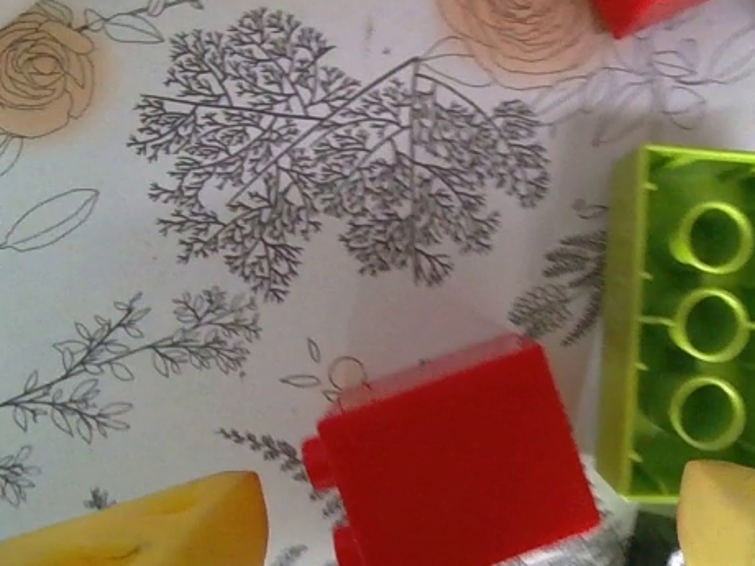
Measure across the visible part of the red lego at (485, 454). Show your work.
Real span ≈ 3.8 cm
Opposite edges: (344, 507), (570, 423)
Span in pixels = sqrt((570 - 344)^2 + (507 - 423)^2) = 241 px
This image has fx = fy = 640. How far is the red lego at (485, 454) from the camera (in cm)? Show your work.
Distance from the camera = focal length * real span / span in pixels = 640 * 3.8 / 241 = 10.1 cm
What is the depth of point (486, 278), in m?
0.135
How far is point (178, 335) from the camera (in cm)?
13.0
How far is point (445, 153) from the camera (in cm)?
13.5
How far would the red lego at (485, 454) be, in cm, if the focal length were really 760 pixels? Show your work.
Distance from the camera = focal length * real span / span in pixels = 760 * 3.8 / 241 = 12.0 cm
